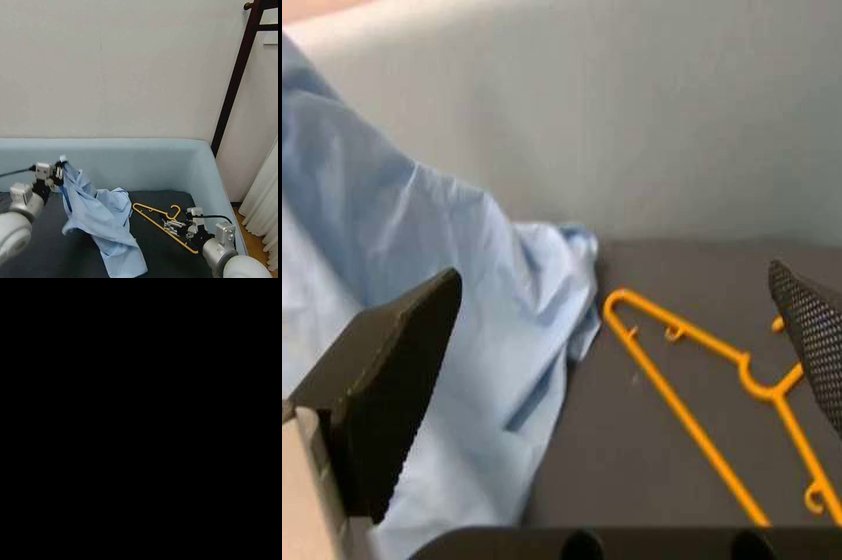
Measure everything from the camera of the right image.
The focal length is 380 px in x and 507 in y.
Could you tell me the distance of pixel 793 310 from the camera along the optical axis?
0.344ft

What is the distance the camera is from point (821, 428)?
40.5cm

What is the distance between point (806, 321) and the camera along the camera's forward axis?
0.10 meters

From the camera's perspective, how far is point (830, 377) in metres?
0.09
